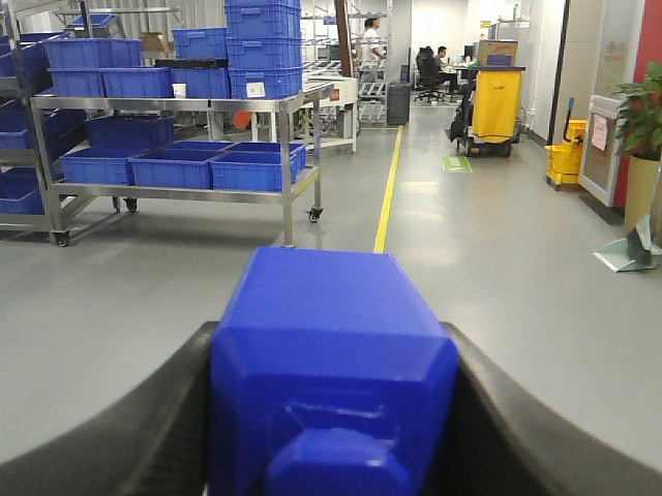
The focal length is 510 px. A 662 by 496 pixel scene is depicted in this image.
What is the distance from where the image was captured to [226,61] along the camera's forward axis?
107.83 inches

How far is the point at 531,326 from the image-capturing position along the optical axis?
216.4 centimetres

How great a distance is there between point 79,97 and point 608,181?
323.8 cm

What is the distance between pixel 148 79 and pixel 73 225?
1.254m

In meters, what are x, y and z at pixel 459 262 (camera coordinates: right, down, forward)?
(0.696, 0.167, 2.792)

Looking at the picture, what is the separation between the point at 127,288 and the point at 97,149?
109.8cm

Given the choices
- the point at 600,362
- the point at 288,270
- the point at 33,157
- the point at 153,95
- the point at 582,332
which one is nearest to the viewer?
the point at 288,270

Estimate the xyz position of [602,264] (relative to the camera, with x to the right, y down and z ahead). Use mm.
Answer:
(1449, 169, 2769)

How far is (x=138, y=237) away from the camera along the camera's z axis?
3.176 meters

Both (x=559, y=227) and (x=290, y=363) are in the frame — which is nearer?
(x=290, y=363)

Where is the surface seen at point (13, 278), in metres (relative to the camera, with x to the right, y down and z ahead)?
(-1.633, 0.237, 2.650)

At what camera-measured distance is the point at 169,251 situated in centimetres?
296.2

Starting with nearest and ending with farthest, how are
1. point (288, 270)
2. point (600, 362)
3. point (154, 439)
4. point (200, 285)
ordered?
point (154, 439) → point (288, 270) → point (600, 362) → point (200, 285)

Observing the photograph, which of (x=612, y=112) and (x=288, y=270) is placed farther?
(x=612, y=112)

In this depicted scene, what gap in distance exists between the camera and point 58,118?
3.128 m

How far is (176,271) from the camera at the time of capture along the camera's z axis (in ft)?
8.868

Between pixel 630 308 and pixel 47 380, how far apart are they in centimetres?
238.9

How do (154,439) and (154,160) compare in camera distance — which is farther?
(154,160)

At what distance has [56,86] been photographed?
283.0cm

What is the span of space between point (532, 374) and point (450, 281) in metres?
0.791

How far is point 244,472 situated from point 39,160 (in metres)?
3.293

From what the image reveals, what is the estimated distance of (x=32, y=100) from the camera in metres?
2.799

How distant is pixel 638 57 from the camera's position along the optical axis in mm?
3034
